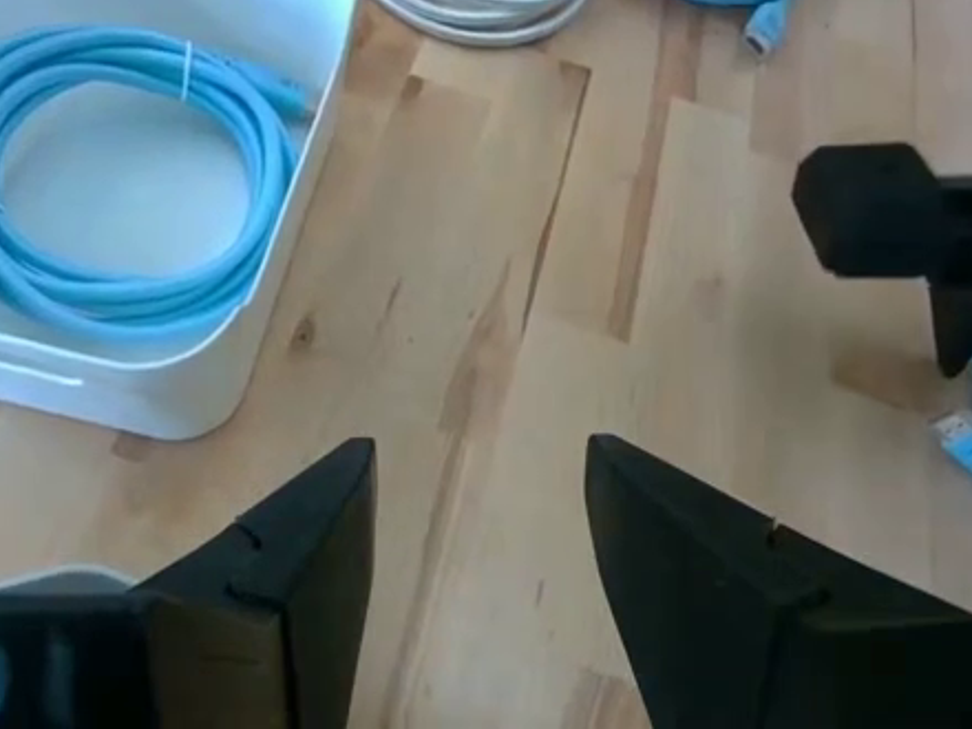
Need the vertical delta between the gripper's pointing axis and the white bin at column 124, row 166 in gripper coordinates. I need it in inches.
=> Up: 0.8 inches.
How much more must the gripper move forward for its fingers to be level with the white bin at column 124, row 166? I need it in inches.
=> 8.6 inches.
sideways move needed to align with the white bin at column 124, row 166? I need it in inches.
=> Left: 5.4 inches.
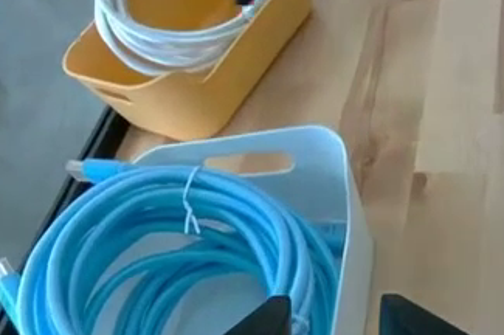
Need the vertical delta between the gripper's pointing axis and the yellow bin at column 180, row 104 in gripper coordinates. I need it in inches.
=> Up: 0.5 inches.
How much more must the gripper move forward for its fingers to be level with the white bin at column 315, row 189? I need it in inches.
=> 7.4 inches.
sideways move needed to align with the yellow bin at column 180, row 104? I need it in inches.
=> Left: 3.5 inches.
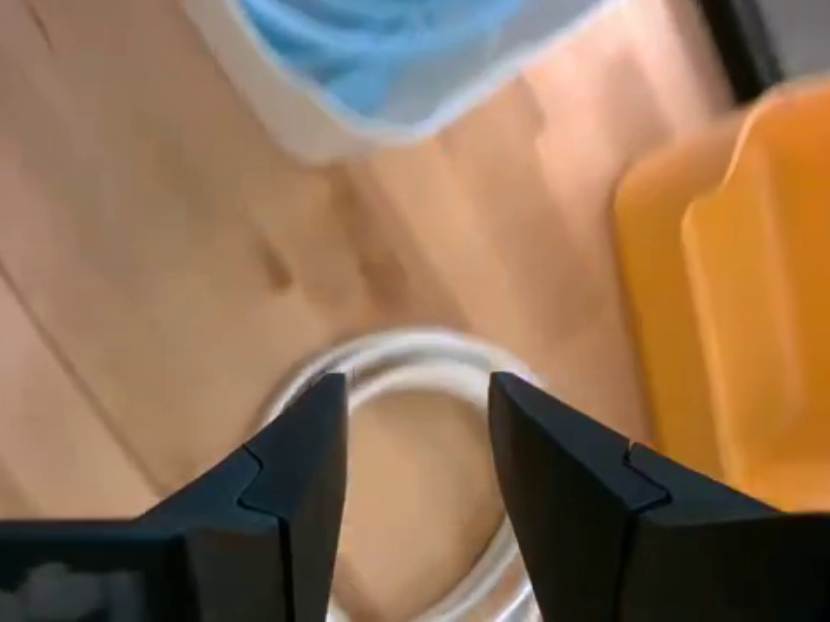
Need the vertical delta between the gripper's pointing axis and the white bin at column 317, row 128 in gripper coordinates. I need it in inches.
=> Up: 1.7 inches.
How much more must the gripper move forward for its fingers to be level with the orange bin at column 773, row 213? I need it in inches.
=> 8.7 inches.
sideways move needed to align with the orange bin at column 773, row 213? I need it in inches.
=> Right: 8.5 inches.
